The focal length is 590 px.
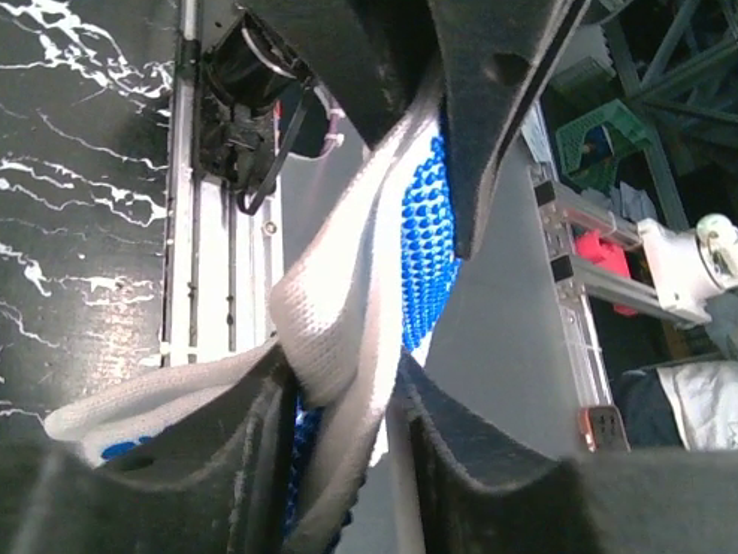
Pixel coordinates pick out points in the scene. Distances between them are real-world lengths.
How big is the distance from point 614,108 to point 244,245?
272.5 cm

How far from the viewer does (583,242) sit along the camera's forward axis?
0.829 meters

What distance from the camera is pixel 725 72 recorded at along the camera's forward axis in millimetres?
2997

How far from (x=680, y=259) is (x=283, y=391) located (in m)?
0.938

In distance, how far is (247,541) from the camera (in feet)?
0.241

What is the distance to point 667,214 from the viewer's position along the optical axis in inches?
111.41

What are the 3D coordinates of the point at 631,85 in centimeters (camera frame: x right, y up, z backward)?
(138.6, 101.3, -315.1)

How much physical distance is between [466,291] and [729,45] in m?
3.082

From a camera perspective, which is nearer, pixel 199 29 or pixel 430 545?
pixel 430 545

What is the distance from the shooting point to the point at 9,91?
35.3 cm

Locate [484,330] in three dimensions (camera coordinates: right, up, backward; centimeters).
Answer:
(11.9, -5.6, -61.1)

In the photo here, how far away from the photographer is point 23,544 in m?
0.030

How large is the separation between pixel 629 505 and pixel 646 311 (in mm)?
948

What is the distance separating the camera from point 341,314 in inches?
4.42

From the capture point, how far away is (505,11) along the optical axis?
0.087 meters

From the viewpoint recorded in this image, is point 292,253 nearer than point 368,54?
No

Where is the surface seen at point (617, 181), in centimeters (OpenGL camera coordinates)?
(117.9, 45.4, -282.7)

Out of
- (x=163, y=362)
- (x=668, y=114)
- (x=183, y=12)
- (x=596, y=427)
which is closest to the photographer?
(x=163, y=362)

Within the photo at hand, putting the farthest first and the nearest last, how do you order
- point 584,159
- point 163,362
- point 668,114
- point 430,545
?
point 668,114
point 584,159
point 163,362
point 430,545

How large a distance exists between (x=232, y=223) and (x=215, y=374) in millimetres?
304

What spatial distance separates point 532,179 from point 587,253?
0.129 metres

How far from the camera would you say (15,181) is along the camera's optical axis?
1.107 ft

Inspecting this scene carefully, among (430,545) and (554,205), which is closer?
(430,545)
